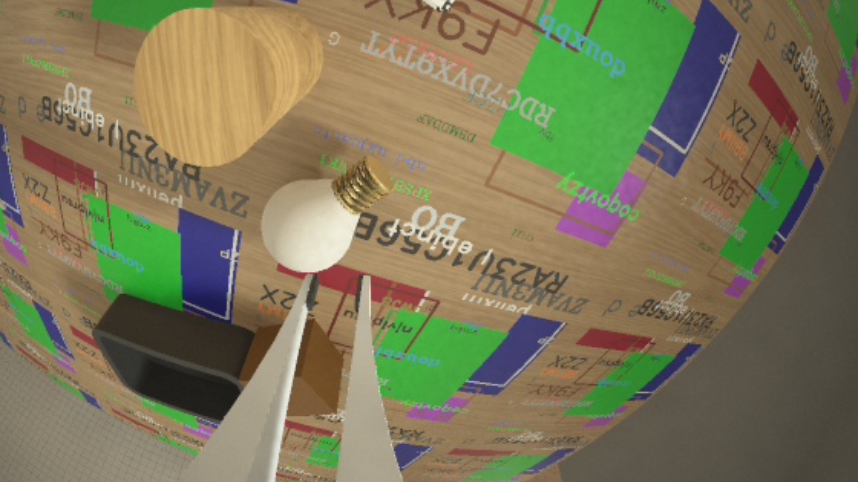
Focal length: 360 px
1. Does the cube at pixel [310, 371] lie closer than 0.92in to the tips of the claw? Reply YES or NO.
NO
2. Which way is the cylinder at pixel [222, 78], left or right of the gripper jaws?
The cylinder at pixel [222, 78]? left.
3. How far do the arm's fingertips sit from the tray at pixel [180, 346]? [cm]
9.9cm away.
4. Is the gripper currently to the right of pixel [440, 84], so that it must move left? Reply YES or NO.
NO
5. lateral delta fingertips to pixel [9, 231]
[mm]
254mm left, roughly.
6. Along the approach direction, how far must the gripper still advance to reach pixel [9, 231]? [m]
0.016m or so.
